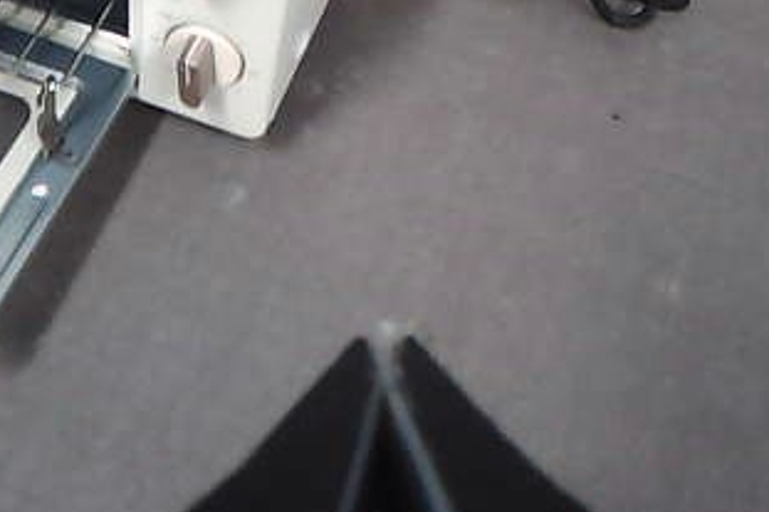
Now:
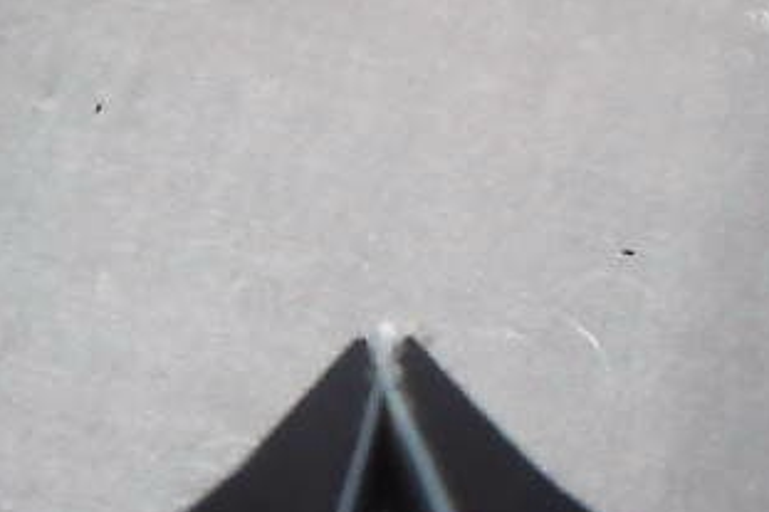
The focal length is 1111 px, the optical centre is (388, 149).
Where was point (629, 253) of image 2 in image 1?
out of view
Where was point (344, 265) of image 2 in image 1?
out of view
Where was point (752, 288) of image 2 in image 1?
out of view
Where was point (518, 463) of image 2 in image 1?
on the gripper
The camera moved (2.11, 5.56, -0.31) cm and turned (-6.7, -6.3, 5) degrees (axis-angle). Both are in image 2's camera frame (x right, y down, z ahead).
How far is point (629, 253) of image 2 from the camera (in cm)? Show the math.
Match in image 1: out of view, so can't triangulate
Estimated depth ≈ 49.0 cm
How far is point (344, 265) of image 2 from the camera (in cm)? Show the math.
Match in image 1: out of view, so can't triangulate
Estimated depth ≈ 47.9 cm
